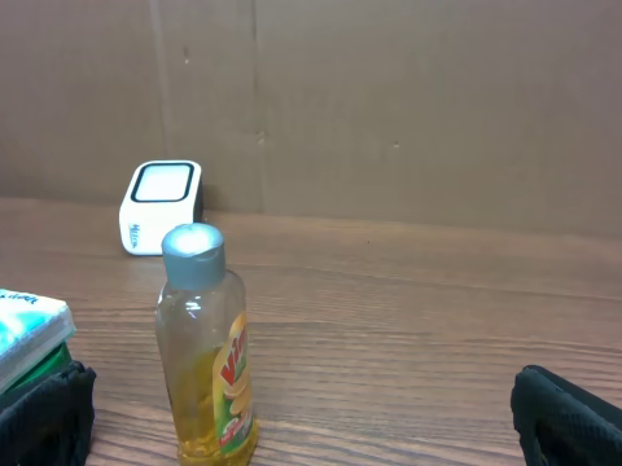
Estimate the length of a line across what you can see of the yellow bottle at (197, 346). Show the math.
Real size ≈ 4.7 cm
Edge pixels: (159, 350), (247, 342)
Apparent size = √((247 − 159)² + (350 − 342)²) = 88 px
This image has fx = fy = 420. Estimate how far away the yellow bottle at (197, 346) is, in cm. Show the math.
Depth = focal length × real size / apparent size = 420 × 4.7 / 88 = 22.4 cm
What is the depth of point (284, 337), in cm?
38.8
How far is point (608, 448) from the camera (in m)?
0.066
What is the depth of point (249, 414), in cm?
26.4
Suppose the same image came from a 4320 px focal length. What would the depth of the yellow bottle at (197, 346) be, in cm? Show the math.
Depth = focal length × real size / apparent size = 4320 × 4.7 / 88 = 230.7 cm
